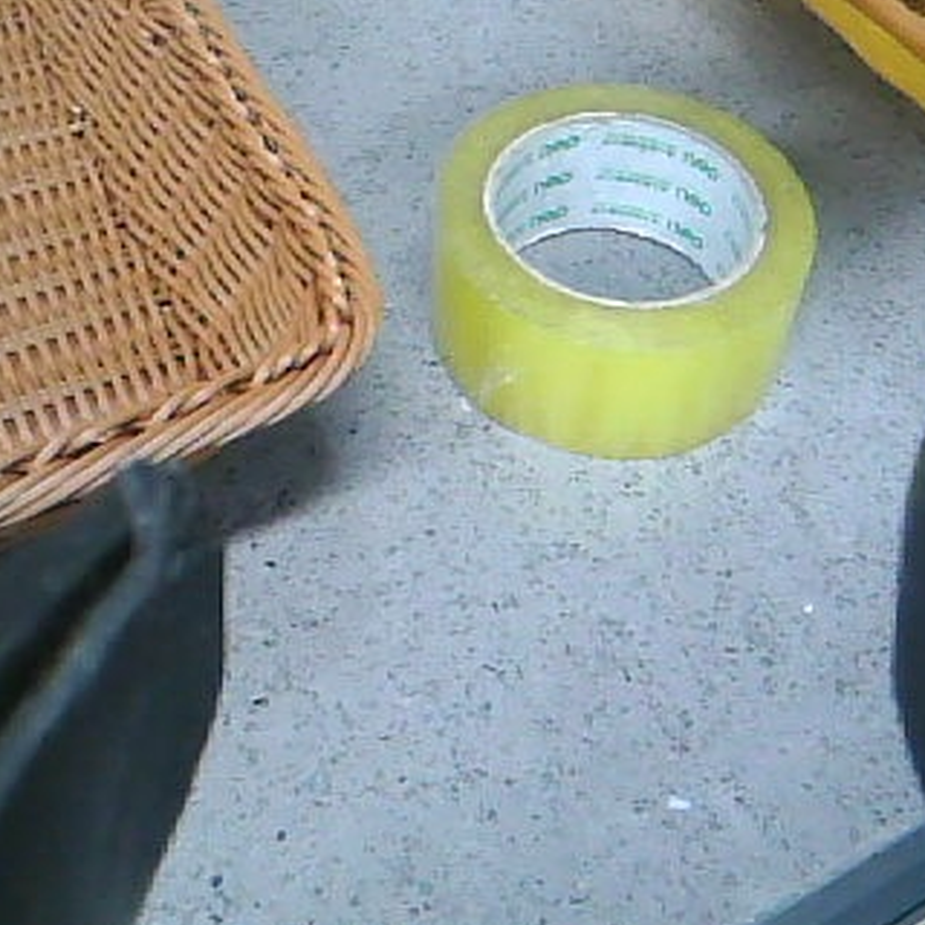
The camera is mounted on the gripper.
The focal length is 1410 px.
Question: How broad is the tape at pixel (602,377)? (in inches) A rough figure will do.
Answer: Approx. 4 inches.

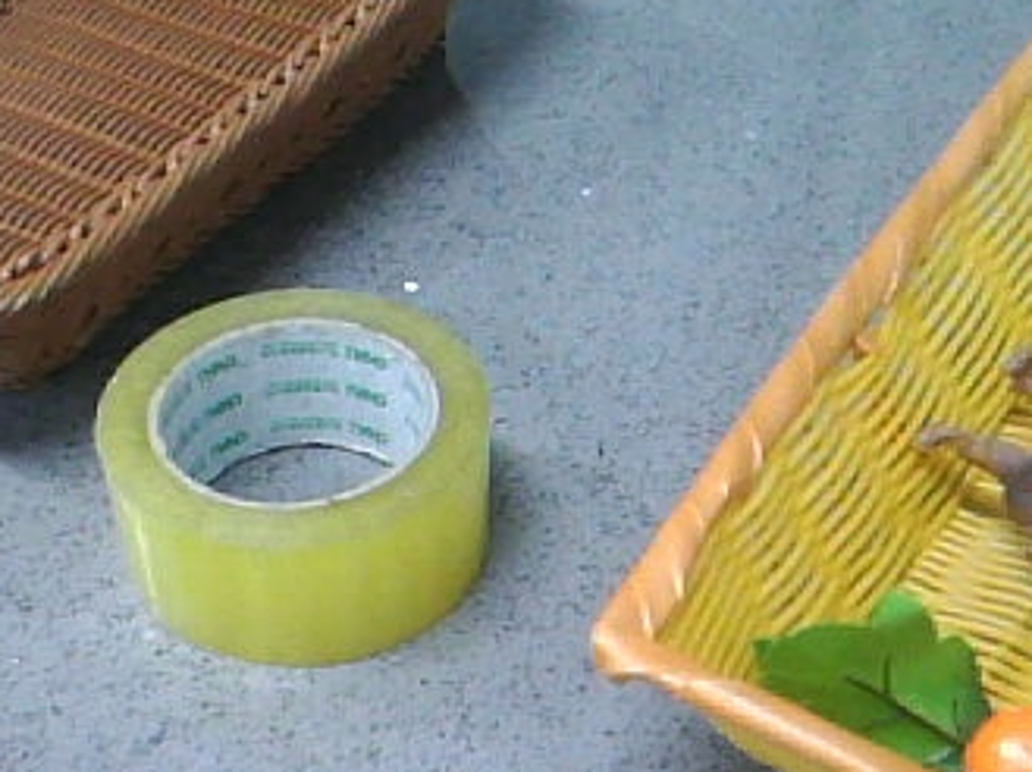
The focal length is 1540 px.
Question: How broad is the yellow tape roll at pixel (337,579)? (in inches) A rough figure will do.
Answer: Approx. 4 inches.

